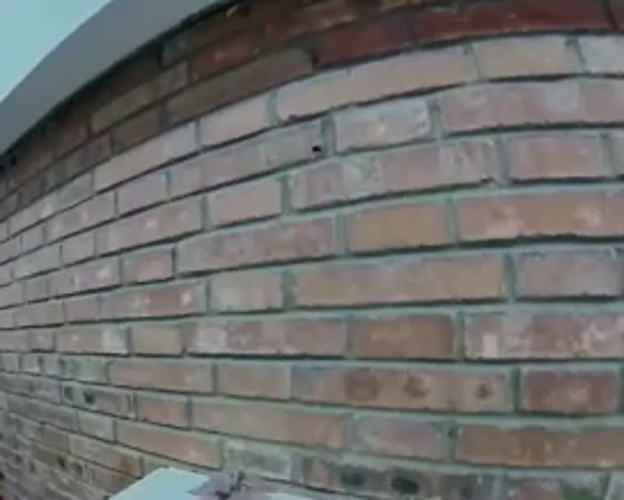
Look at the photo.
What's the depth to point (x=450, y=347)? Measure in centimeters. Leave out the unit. 35.3
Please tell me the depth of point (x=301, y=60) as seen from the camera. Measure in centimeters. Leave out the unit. 44.2
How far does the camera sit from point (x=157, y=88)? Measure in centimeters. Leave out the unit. 51.7
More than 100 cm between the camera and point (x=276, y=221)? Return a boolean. false
